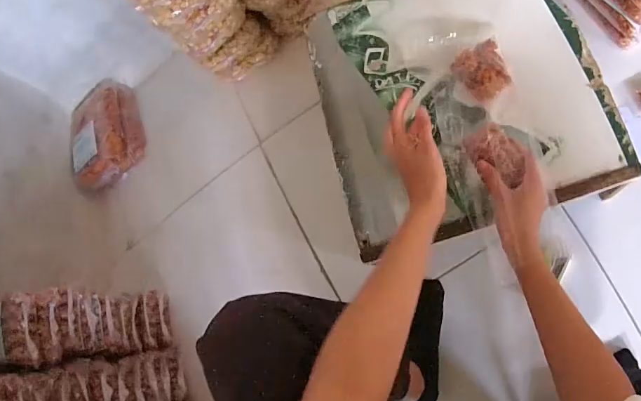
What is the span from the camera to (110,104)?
957mm

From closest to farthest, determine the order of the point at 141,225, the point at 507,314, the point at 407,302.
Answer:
the point at 407,302
the point at 507,314
the point at 141,225

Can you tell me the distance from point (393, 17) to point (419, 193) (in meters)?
0.321

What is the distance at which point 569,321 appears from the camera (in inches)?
12.97

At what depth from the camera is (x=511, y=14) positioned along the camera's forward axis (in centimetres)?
53.6

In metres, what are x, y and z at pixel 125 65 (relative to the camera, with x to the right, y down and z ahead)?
(-0.527, -0.351, 1.020)

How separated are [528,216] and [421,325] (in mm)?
252

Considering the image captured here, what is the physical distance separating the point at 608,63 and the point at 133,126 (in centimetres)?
106.2

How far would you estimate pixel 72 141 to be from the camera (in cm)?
96.5

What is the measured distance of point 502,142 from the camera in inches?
18.14

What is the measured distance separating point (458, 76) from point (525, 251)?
26.5cm

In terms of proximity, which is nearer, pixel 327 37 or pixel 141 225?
pixel 327 37

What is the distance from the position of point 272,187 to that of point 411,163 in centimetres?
42.7

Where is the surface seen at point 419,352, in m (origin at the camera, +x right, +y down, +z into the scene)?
(0.136, 0.215, 0.572)

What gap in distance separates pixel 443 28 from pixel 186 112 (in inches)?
24.54

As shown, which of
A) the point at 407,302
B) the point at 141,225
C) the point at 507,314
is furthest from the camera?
the point at 141,225

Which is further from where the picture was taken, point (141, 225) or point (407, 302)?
point (141, 225)

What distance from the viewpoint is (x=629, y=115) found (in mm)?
608

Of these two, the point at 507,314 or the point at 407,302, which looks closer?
the point at 407,302

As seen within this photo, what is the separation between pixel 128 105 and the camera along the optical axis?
1021 millimetres

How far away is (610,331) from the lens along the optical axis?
1.794 feet

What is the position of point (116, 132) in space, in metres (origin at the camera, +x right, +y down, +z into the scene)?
(-0.502, -0.162, 0.955)

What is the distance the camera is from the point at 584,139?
480mm
